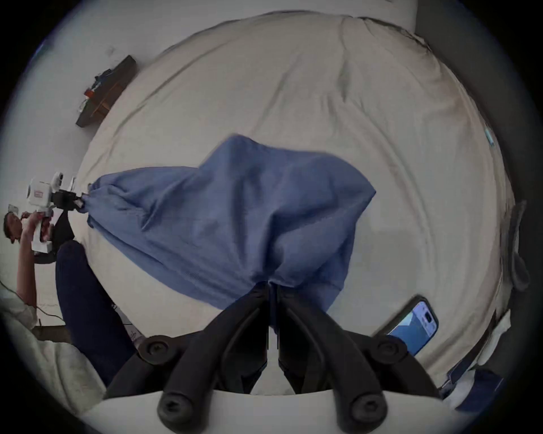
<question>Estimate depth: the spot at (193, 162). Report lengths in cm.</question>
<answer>21.1 cm</answer>
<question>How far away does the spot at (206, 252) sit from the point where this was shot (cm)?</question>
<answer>17.6 cm</answer>
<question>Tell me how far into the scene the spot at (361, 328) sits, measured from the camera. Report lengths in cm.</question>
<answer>12.9 cm</answer>
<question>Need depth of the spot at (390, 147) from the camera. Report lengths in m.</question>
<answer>0.158 m</answer>
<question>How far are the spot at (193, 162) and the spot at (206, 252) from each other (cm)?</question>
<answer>13.3 cm</answer>
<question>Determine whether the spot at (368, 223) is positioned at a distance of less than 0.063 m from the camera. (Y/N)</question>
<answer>N</answer>
